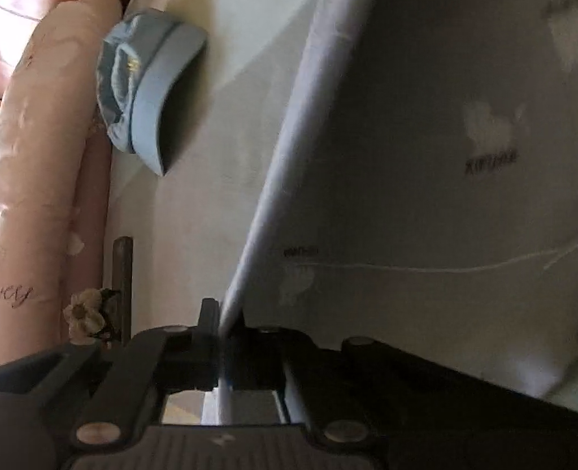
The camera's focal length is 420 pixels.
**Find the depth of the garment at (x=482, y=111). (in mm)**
120

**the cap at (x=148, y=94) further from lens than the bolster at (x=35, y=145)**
no

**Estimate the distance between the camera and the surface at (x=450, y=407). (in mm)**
70

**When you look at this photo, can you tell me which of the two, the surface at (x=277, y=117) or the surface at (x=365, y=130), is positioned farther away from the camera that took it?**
surface at (x=277, y=117)

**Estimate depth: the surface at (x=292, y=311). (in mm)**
195

